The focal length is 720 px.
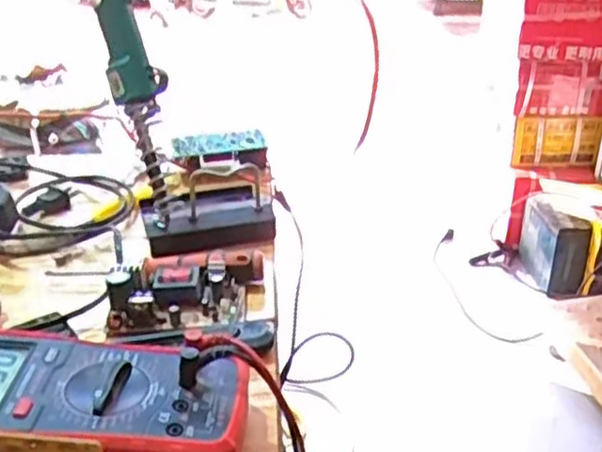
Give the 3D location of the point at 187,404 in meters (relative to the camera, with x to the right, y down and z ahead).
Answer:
(-0.063, 0.100, 0.406)

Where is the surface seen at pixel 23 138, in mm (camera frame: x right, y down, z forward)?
(-493, -154, 1333)

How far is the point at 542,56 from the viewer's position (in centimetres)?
148.1

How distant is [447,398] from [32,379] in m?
1.003

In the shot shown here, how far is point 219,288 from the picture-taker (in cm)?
54.0

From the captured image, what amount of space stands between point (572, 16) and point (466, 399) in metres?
0.787

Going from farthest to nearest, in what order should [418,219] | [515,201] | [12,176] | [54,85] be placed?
[418,219], [515,201], [54,85], [12,176]

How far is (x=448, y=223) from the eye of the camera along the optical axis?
5.731 feet

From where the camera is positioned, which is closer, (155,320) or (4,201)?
(155,320)

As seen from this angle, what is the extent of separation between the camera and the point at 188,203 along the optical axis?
0.628m

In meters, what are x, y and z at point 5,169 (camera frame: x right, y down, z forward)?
(-0.289, -0.055, 0.735)

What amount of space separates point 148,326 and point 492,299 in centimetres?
107.1

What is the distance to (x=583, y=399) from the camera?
124.8cm

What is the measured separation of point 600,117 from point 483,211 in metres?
0.327

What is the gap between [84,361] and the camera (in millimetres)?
426

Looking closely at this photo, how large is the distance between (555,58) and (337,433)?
0.876 meters

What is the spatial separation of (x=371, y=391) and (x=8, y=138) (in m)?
0.797

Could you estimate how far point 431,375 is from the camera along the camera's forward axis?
54.75 inches

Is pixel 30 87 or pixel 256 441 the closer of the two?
pixel 256 441

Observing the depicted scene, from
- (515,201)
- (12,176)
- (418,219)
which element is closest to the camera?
(12,176)

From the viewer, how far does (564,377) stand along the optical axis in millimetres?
1286

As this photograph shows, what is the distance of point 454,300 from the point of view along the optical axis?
153.1 centimetres

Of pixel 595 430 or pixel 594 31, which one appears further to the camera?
pixel 594 31
